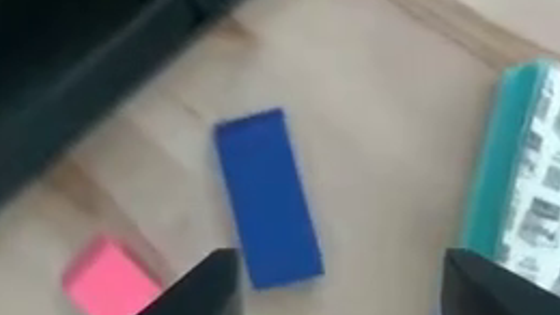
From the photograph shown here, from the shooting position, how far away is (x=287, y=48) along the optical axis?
208 mm

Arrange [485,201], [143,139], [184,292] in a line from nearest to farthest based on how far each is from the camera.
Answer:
[184,292]
[485,201]
[143,139]

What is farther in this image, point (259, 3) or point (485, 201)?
point (259, 3)

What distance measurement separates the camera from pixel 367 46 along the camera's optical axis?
0.205 m

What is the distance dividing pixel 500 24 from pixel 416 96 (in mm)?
32

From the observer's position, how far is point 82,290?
0.199 meters

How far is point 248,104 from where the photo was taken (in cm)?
20.7

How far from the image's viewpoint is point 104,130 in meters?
0.212

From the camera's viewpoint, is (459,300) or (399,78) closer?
(459,300)

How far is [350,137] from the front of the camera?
0.660 feet

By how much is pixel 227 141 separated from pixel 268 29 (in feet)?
0.122

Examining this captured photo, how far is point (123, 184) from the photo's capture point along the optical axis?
0.208 m

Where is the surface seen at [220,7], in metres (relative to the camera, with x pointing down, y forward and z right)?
(-0.043, 0.203, -0.017)

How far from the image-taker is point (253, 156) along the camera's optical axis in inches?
7.79

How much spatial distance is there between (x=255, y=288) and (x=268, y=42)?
0.237 ft

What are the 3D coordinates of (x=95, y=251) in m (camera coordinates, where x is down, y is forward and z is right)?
(0.027, 0.204, -0.053)

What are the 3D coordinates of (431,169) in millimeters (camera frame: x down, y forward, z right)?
(3, 196, 43)

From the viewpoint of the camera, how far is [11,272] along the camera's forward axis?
8.22 inches

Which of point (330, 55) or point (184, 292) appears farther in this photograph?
point (330, 55)

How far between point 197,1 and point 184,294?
125mm

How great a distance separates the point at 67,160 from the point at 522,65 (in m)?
0.135

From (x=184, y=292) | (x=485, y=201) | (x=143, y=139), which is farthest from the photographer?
(x=143, y=139)

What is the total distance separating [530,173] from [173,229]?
100mm
